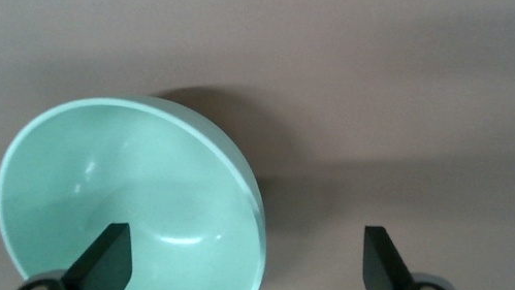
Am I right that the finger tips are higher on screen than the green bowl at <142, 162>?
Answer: no
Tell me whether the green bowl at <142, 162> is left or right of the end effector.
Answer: left
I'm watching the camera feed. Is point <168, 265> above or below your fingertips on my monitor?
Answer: below
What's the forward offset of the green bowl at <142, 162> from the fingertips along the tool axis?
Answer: 7.3 cm
